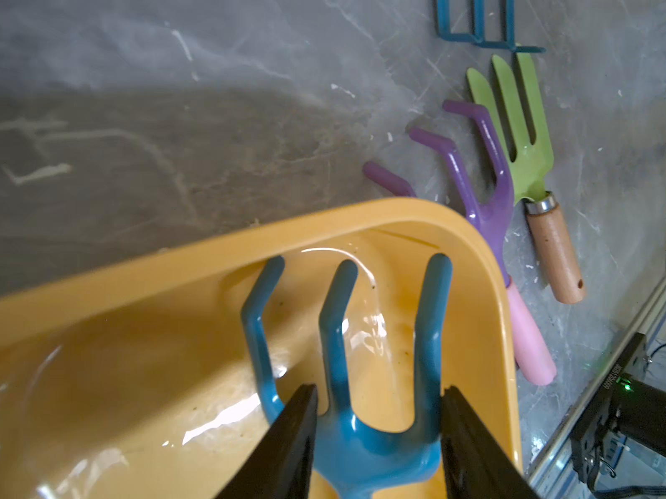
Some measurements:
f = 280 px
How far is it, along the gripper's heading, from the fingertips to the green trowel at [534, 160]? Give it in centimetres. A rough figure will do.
15 cm

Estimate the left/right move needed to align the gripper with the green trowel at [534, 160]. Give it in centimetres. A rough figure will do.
right: 12 cm

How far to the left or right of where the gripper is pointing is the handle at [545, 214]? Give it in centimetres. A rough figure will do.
right: 13 cm

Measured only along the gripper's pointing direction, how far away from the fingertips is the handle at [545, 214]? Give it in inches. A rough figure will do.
5 in

